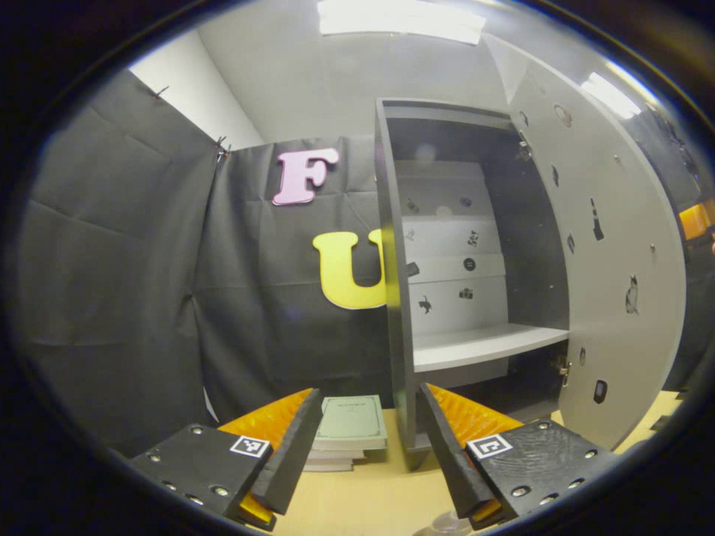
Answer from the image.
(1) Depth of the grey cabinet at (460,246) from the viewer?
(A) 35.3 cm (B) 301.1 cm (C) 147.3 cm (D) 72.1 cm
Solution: D
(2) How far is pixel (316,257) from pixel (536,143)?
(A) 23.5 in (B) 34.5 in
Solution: B
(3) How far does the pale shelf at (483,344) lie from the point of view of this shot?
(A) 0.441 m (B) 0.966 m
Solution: A
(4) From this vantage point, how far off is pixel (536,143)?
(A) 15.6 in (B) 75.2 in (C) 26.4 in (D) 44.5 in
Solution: A
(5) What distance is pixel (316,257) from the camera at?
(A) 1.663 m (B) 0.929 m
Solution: B
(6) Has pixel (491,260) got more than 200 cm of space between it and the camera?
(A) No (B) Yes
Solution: A
